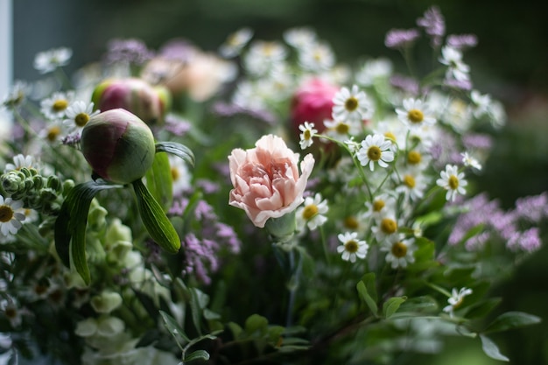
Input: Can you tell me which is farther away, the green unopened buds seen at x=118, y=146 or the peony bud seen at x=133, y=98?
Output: peony bud
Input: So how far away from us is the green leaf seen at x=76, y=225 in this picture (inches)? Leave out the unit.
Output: 19.8
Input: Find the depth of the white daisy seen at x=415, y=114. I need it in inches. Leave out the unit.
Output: 21.8
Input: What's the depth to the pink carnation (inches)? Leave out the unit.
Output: 19.3
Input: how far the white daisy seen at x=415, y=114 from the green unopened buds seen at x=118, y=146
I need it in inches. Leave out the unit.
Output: 7.4
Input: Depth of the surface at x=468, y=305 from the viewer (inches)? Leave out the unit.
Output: 22.0
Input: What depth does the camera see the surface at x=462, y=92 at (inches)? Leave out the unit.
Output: 23.5
